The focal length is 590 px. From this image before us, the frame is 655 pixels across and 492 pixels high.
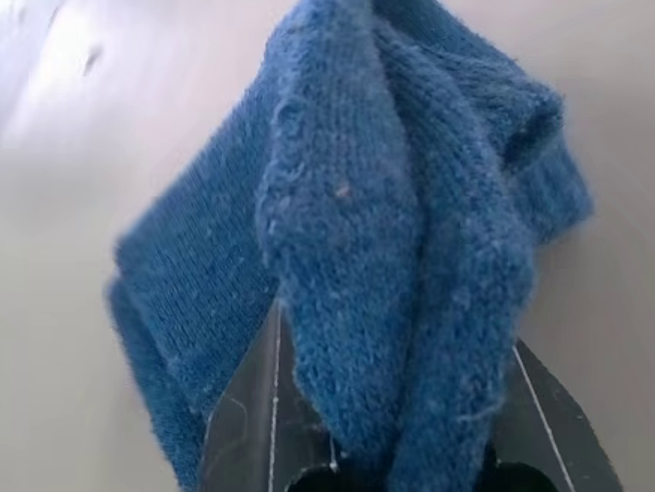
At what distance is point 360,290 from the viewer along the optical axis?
64mm

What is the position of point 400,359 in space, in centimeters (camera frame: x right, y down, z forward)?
(0.8, 1.2, 6.3)

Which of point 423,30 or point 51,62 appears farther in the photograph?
point 51,62

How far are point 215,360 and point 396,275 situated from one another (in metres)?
0.051

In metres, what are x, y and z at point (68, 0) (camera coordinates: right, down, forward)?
(-0.099, -0.094, 0.217)

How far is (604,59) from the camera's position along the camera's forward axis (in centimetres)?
11.3

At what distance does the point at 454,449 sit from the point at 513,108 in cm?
5.0

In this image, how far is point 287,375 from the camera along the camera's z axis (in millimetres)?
66

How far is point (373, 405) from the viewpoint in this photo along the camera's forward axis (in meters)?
0.061

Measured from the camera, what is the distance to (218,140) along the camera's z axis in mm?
116

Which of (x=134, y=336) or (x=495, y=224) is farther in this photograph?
(x=134, y=336)

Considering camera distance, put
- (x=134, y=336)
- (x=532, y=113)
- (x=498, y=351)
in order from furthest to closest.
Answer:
(x=134, y=336)
(x=532, y=113)
(x=498, y=351)

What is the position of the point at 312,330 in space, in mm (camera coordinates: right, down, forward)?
(-2, 9, 63)

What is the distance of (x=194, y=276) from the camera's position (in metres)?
0.112

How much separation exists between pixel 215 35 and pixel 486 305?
139 millimetres

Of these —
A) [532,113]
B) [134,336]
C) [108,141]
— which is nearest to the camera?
[532,113]

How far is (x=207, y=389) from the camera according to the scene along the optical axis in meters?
0.105

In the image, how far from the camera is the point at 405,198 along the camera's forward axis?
6.9cm

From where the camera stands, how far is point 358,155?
0.069 metres

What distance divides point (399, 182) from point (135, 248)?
2.90 inches

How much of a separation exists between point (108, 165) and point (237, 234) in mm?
86

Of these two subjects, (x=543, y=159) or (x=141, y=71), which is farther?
(x=141, y=71)

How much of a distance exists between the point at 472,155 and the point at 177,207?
69 millimetres
